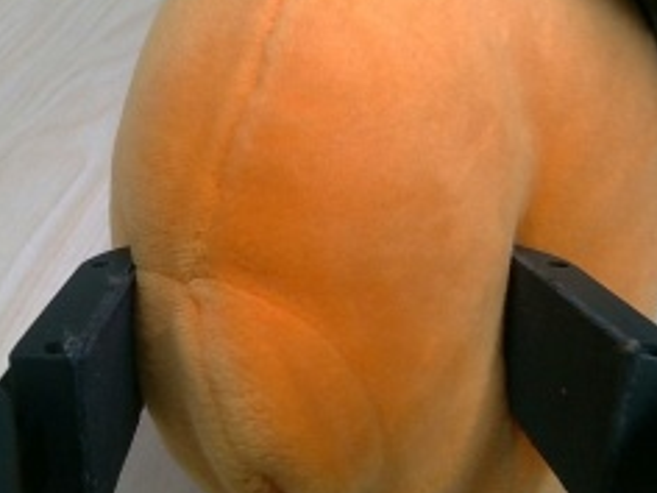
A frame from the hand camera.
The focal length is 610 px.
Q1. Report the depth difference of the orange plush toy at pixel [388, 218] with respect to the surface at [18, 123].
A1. about -136 mm

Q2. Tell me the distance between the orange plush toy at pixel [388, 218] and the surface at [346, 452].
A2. about 30 mm

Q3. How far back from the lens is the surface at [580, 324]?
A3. about 74 mm

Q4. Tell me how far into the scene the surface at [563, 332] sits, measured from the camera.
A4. about 77 mm

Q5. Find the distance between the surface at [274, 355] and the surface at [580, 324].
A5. about 36 mm

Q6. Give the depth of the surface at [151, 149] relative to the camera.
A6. about 79 mm

